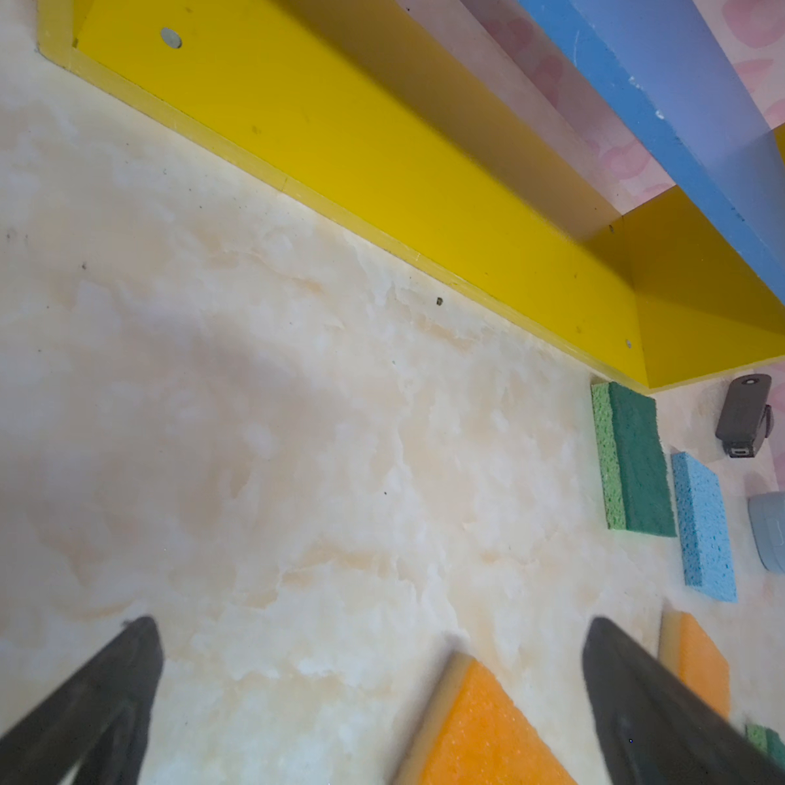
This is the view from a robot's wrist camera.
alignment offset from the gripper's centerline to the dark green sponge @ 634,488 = Right: 21.6 cm and down: 13.3 cm.
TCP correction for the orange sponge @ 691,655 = Right: 25.1 cm and down: 23.2 cm.
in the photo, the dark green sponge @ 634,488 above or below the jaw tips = Above.
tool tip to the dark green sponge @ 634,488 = 33.3 cm.
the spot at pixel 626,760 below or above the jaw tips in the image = Below.
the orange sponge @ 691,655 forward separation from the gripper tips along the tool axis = 15.1 cm.
